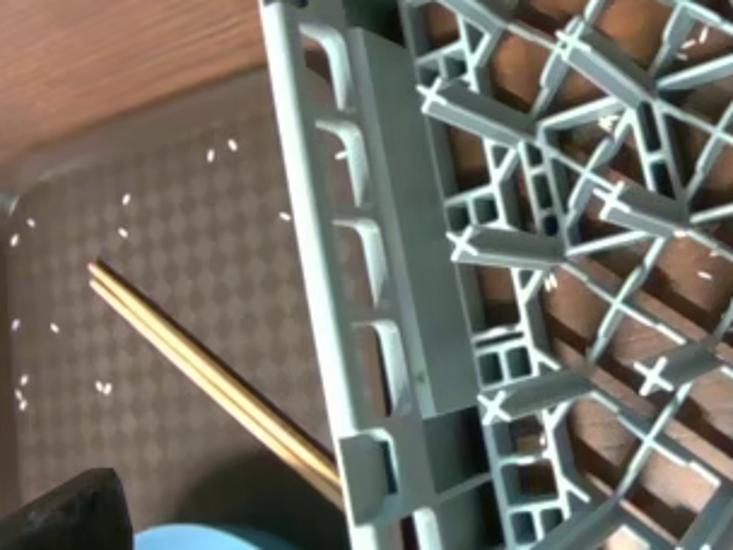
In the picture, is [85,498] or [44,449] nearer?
[85,498]

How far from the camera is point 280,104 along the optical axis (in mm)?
290

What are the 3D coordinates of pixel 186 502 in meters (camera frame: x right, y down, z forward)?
(-0.093, 0.123, 0.451)

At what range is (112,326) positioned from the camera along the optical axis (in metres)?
0.49

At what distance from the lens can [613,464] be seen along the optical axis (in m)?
0.31

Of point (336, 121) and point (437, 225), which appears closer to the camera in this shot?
point (336, 121)

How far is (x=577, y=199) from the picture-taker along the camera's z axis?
30.7 cm

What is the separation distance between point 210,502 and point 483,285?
200mm

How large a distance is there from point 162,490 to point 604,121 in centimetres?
31.5

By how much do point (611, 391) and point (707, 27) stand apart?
150 millimetres

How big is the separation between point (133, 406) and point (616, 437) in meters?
0.28

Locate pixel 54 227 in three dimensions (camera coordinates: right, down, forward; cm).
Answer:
(-18.8, -3.0, 52.3)

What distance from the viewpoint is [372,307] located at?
1.010ft

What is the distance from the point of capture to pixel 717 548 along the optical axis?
24.8 centimetres

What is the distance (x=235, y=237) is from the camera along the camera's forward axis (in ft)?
1.43

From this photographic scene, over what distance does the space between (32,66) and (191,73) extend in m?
0.14

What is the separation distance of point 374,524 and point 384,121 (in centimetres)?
16.0

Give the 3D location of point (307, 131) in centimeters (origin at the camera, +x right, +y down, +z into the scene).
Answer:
(-2.0, -5.2, 28.8)

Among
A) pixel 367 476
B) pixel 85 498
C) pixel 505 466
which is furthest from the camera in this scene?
pixel 505 466

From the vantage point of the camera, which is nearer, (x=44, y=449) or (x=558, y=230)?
(x=558, y=230)

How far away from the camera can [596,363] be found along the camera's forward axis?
31.3 cm

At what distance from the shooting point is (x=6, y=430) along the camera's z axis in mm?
544

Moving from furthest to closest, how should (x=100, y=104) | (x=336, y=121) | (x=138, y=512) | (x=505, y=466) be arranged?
(x=100, y=104)
(x=138, y=512)
(x=505, y=466)
(x=336, y=121)
